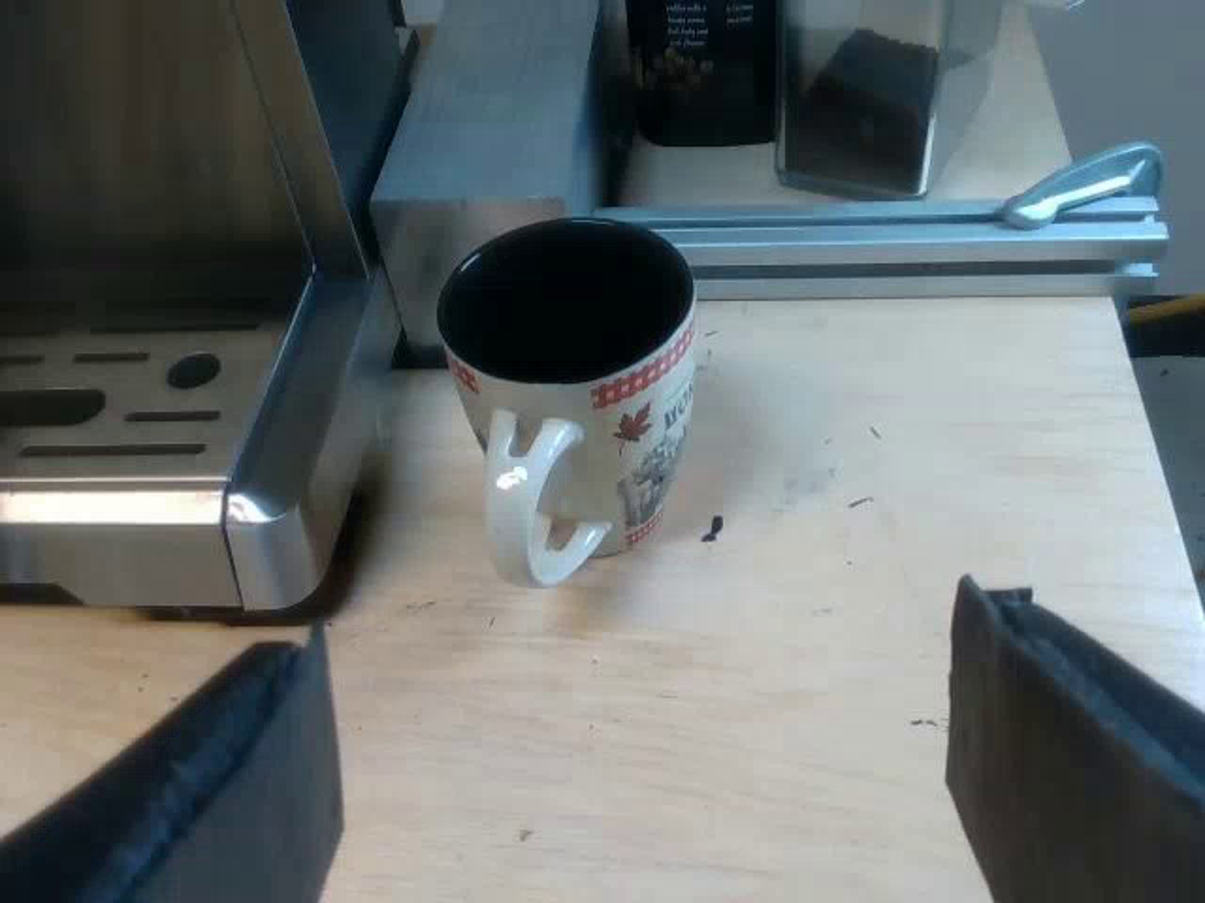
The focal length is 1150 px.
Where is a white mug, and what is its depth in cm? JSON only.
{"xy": [571, 396], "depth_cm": 33.9}
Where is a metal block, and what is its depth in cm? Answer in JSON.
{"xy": [481, 132], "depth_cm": 47.6}
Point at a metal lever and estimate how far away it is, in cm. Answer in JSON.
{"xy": [1083, 183], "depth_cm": 48.2}
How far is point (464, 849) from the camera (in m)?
0.347
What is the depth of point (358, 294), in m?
0.453
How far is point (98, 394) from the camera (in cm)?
41.9
